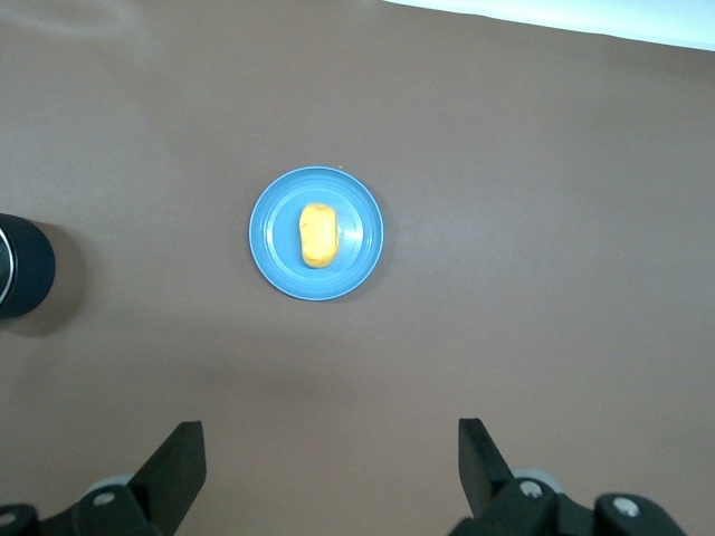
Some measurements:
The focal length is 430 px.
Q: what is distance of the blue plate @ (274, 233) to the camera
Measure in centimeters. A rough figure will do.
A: 65
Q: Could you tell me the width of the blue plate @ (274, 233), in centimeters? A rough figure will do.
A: 20
